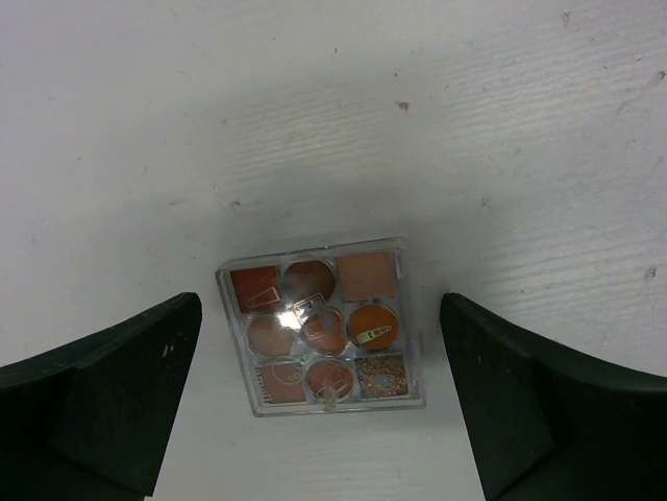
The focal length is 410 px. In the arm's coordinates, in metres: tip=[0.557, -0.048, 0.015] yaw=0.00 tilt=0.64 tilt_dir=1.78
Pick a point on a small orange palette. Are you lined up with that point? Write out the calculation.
Small orange palette: pixel (319, 326)
Where the gripper would land if lowered straight down: (321, 299)
Gap right in the image: about -0.001 m
Gap up in the image: about -0.012 m
Image right, in the arm's axes = (cos(yaw), sin(yaw)) = (cos(0.00), sin(0.00)) = (1.000, 0.000)
Image up, in the arm's axes = (-sin(yaw), cos(yaw)) = (0.000, 1.000)
Move = gap right * image right + gap up * image up = -0.001 * (1.000, 0.000) + (-0.012) * (0.000, 1.000) = (-0.001, -0.012) m
New position = tip + move = (0.557, -0.048) + (-0.001, -0.012) = (0.556, -0.060) m
Distance to move = sqrt((-0.001)^2 + (-0.012)^2) = 0.012 m
Lined up (within 0.02 m)? 0.012 < 0.02, so yes
